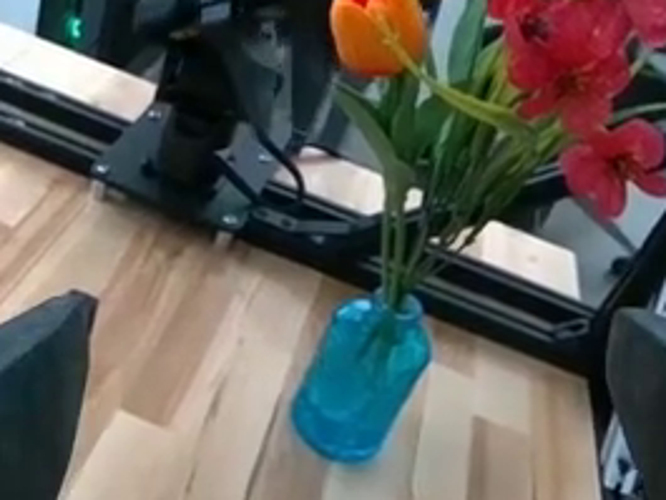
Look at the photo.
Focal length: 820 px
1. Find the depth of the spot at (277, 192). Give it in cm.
Roughly 69.2 centimeters
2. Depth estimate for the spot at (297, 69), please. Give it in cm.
Roughly 47.6 centimeters
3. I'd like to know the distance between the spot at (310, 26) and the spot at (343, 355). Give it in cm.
Roughly 19.4 centimeters
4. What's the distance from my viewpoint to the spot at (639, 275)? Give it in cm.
Roughly 60.7 centimeters
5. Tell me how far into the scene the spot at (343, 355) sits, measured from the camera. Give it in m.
Roughly 0.483 meters
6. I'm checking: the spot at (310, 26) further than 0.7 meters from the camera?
No
